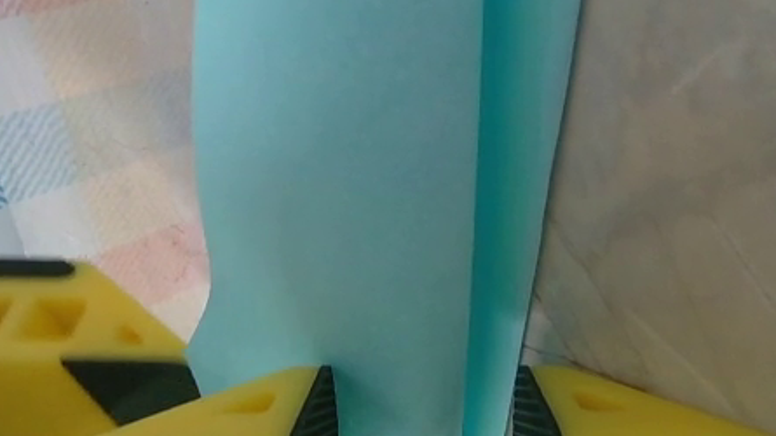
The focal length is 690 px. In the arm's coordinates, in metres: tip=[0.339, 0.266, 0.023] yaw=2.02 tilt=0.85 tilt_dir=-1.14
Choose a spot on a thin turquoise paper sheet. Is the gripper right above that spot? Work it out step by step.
Thin turquoise paper sheet: pixel (342, 47)
Going straight down, the gripper lands at: (437, 391)
Error right in the image ≈ -0.012 m
Error up in the image ≈ 0.047 m
Image right, in the arm's axes = (cos(yaw), sin(yaw)) = (cos(2.02), sin(2.02)) = (-0.434, 0.901)
Image up, in the arm's axes = (-sin(yaw), cos(yaw)) = (-0.901, -0.434)
Move = error right × image right + error up × image up = -0.012 × (-0.434, 0.901) + 0.047 × (-0.901, -0.434) = (-0.037, -0.031) m
Target = tip + move = (0.339, 0.266) + (-0.037, -0.031) = (0.302, 0.235) m
Length of the move = √((-0.037)² + (-0.031)²) = 0.048 m
Lined up (within 0.02 m)? 0.048 ≥ 0.02, so no
